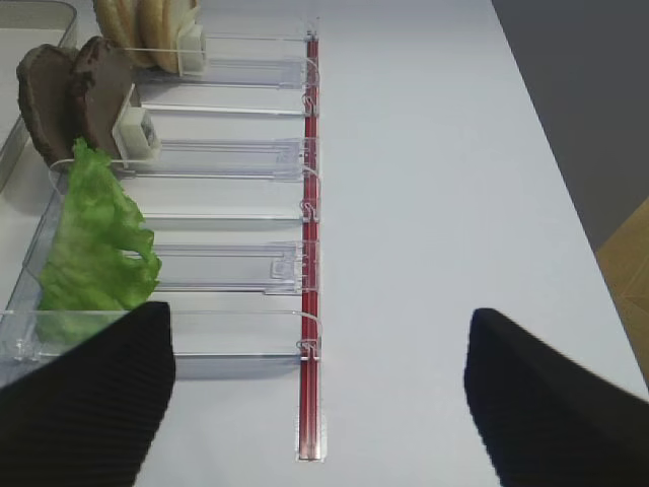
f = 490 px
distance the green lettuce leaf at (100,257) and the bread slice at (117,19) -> 21.2 centimetres
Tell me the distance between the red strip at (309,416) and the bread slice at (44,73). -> 26.9 centimetres
